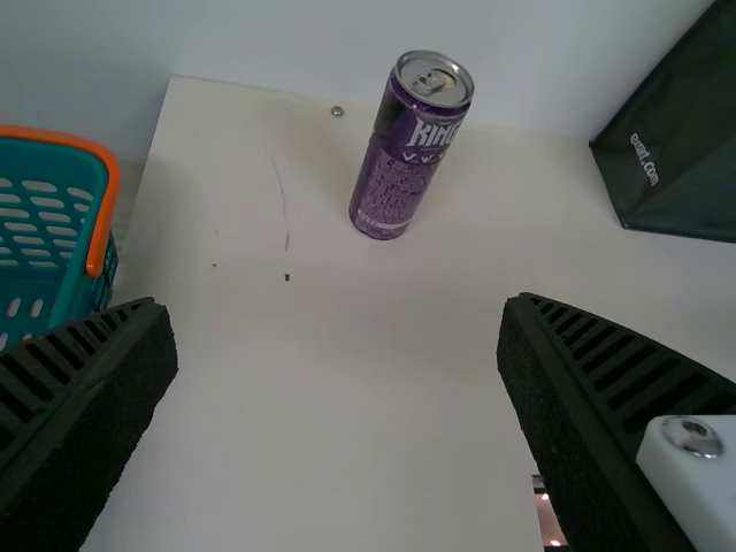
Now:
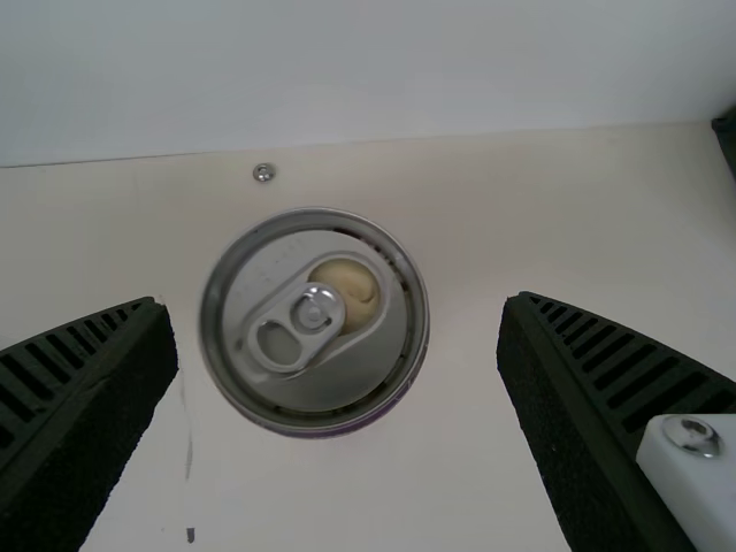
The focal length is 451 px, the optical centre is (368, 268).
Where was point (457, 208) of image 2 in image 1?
[447, 152]
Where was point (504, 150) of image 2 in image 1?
[475, 130]
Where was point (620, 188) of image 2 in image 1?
[538, 161]
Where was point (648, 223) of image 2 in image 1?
[552, 181]
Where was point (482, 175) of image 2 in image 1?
[462, 139]
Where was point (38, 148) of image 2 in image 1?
[206, 66]
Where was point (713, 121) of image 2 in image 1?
[590, 142]
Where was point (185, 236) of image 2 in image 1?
[288, 132]
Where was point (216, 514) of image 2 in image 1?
[301, 270]
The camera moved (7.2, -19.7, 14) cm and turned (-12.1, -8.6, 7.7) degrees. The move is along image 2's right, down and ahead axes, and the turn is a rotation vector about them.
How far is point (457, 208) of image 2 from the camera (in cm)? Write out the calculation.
Match in image 1: (447, 152)
Lens distortion: small
Without the rotation = (447, 152) rotated by (12.1, 8.6, -7.7) degrees = (504, 20)
Shift in y = 20 - 208 = -188 px
Pixels from centre = 20 - 268 = -248 px
Depth = (focal length · move down - pixels from centre · move ahead) / shift = (451 · (-19.7) - (-248) · 14) / (-188) = (-8884.7 - (-3472)) / (-188) = -5412.7 / (-188) = 28.8 cm
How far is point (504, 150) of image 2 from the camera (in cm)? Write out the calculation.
Match in image 1: (475, 130)
Lens distortion: small
Without the rotation = (475, 130) rotated by (12.1, 8.6, -7.7) degrees = (535, -14)
Shift in y = -14 - 150 = -164 px
Pixels from centre = -14 - 268 = -282 px
Depth = (focal length · move down - pixels from centre · move ahead) / shift = (451 · (-19.7) - (-282) · 14) / (-164) = (-8884.7 - (-3948)) / (-164) = -4936.7 / (-164) = 30.1 cm
